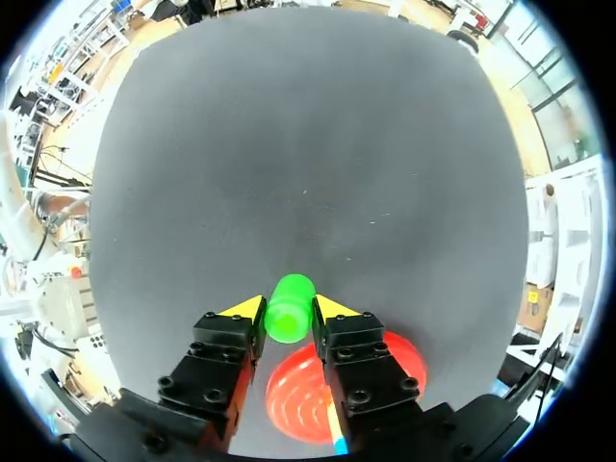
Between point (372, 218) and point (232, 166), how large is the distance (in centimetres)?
12.7

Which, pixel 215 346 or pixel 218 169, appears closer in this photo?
pixel 215 346

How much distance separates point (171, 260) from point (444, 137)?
301mm

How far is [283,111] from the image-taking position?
168 millimetres

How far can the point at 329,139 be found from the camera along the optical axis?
6.43 inches

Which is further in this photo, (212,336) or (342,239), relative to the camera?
(342,239)

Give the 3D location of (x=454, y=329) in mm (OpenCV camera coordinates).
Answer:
(168, 111, 145)

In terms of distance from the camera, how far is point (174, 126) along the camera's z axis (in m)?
0.17

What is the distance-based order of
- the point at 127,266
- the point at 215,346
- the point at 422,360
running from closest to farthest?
the point at 215,346
the point at 422,360
the point at 127,266

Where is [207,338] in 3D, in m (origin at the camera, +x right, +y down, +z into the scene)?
(-0.037, 0.048, 0.070)

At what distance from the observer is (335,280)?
6.21 inches

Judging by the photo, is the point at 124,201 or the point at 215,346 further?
the point at 124,201

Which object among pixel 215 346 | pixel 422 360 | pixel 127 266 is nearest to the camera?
pixel 215 346

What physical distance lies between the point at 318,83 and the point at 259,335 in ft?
0.71

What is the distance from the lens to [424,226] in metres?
0.15

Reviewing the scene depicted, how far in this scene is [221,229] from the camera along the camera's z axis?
0.543ft

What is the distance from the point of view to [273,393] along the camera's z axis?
0.14 metres

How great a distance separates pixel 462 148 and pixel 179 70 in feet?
1.19

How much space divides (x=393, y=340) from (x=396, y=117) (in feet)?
0.67

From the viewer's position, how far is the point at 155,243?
0.17 m

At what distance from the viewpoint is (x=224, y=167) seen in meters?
0.17

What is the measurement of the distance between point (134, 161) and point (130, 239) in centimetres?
9.3

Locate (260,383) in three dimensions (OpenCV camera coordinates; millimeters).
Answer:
(-36, 159, 156)
